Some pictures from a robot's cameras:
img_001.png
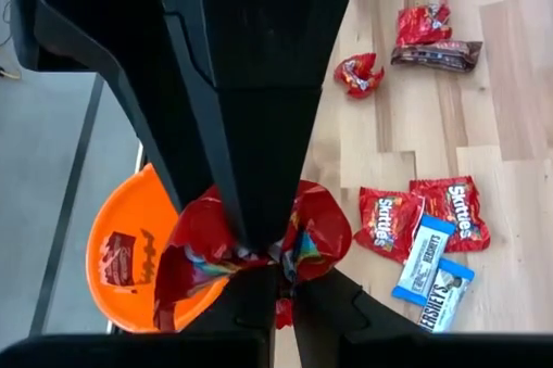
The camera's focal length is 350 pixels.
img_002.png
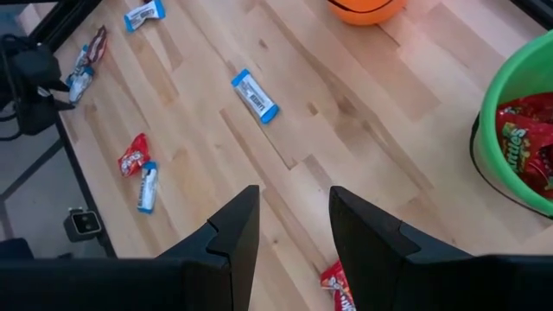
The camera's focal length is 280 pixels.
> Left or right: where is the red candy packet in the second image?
Left.
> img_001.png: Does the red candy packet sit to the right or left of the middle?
Right.
